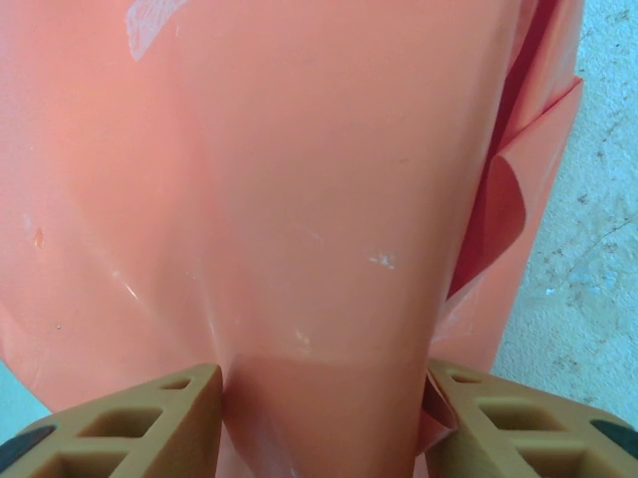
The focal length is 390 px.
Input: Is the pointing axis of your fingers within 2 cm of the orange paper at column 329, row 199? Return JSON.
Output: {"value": false}
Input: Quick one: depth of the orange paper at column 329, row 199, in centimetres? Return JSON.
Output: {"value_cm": 7.4}
